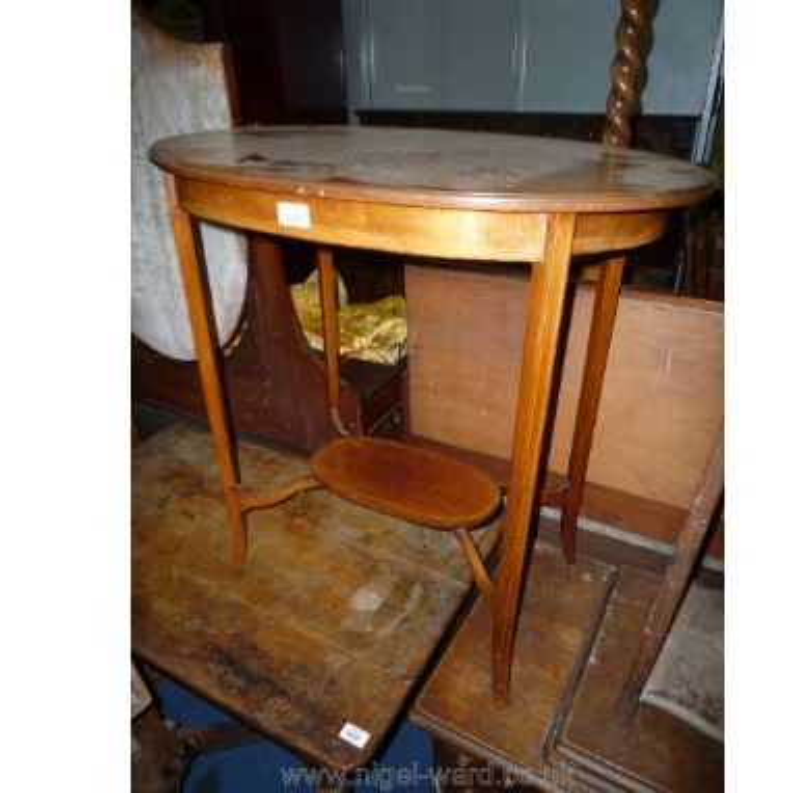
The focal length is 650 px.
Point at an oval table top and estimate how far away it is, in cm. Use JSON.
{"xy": [436, 169], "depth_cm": 76.7}
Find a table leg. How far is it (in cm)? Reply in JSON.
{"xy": [530, 439], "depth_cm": 80.0}
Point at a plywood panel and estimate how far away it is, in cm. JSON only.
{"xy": [634, 391], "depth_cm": 115.2}
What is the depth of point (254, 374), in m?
1.50
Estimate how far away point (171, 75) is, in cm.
121.1
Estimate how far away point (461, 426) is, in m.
1.37
